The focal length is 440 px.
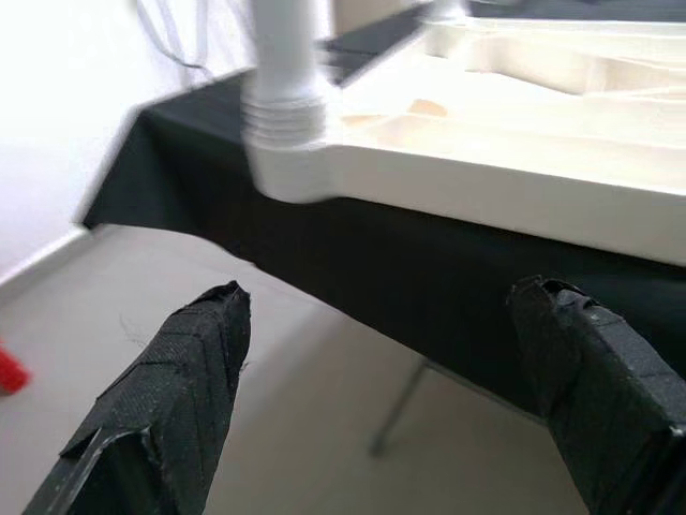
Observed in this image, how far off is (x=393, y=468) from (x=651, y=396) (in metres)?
0.818

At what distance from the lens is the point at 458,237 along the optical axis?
0.199 m

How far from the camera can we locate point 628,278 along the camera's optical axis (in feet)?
0.555

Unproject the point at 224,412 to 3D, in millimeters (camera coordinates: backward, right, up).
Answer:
(-84, -23, -31)

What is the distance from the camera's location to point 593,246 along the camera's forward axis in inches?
6.94

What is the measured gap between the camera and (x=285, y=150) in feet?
0.629

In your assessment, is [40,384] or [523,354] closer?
[523,354]

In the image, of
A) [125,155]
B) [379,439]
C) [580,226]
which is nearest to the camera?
[580,226]

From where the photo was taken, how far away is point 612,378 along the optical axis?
0.068 m

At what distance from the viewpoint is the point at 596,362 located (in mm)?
71

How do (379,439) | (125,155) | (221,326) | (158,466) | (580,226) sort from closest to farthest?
1. (158,466)
2. (221,326)
3. (580,226)
4. (125,155)
5. (379,439)

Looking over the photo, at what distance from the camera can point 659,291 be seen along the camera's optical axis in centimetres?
16.3

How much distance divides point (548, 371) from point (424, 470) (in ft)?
2.618

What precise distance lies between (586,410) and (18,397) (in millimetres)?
1159

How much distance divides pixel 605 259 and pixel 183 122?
266 mm

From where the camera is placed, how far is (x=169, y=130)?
307 mm

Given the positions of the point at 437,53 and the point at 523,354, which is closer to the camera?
the point at 523,354

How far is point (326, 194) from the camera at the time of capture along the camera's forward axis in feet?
0.716

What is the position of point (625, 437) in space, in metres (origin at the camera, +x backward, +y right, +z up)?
(-0.065, 0.042, -0.027)

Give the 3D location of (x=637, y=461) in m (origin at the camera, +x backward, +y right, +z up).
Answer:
(-0.063, 0.043, -0.030)

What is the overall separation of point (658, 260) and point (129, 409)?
0.188 meters

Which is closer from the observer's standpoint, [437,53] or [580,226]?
[580,226]

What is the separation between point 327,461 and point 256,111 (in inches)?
29.92
